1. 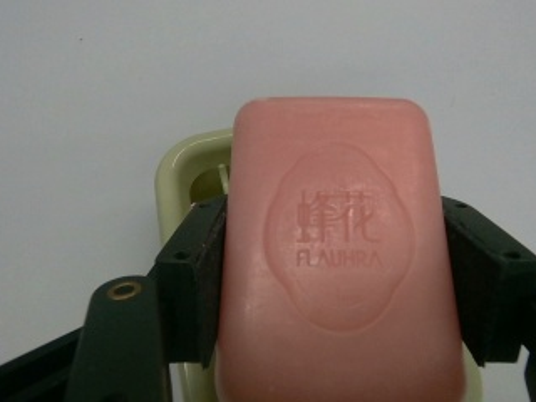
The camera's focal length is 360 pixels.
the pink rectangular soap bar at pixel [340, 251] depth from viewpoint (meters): 0.067
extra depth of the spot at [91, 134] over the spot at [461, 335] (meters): 0.110
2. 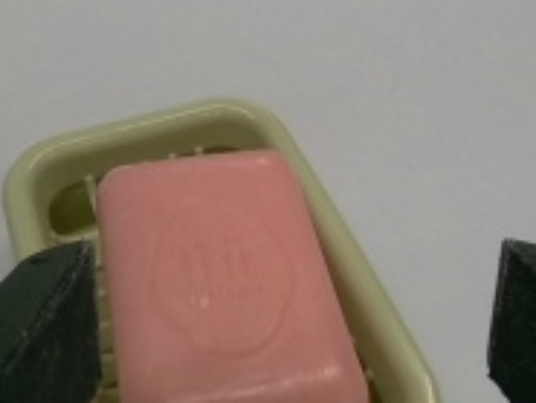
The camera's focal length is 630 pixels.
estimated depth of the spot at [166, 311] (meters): 0.137
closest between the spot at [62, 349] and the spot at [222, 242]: spot at [62, 349]
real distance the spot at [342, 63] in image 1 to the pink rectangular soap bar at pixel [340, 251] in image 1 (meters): 0.164
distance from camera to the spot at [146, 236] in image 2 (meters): 0.149
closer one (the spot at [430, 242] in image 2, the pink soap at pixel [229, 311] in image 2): pink soap at pixel [229, 311] in image 2
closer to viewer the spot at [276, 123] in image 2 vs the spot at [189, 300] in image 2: spot at [189, 300] in image 2
